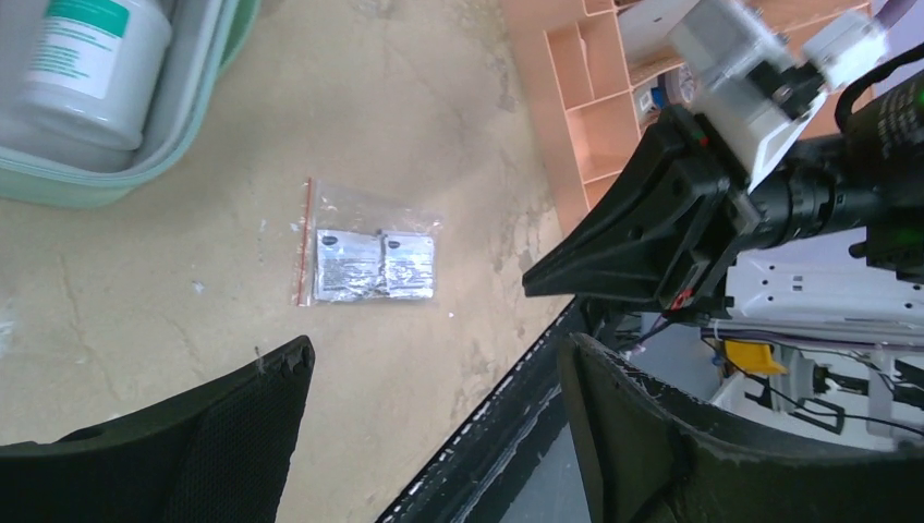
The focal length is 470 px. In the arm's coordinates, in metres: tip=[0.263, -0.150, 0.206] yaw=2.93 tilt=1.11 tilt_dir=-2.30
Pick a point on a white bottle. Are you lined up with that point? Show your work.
White bottle: pixel (104, 37)
Going straight down, the gripper lands at: (225, 319)
Error right in the picture ≈ -0.073 m
Error up in the picture ≈ 0.125 m
Picture right, in the arm's axes = (cos(yaw), sin(yaw)) = (cos(2.93), sin(2.93)) = (-0.978, 0.210)
Picture up, in the arm's axes = (-sin(yaw), cos(yaw)) = (-0.210, -0.978)
Move = error right * picture right + error up * picture up = -0.073 * (-0.978, 0.210) + 0.125 * (-0.210, -0.978) = (0.045, -0.138) m
Goal = tip + move = (0.263, -0.150) + (0.045, -0.138) = (0.308, -0.288) m
Distance to move = sqrt(0.045^2 + (-0.138)^2) = 0.145 m
Lined up (within 0.02 m)? 0.145 >= 0.02, so no
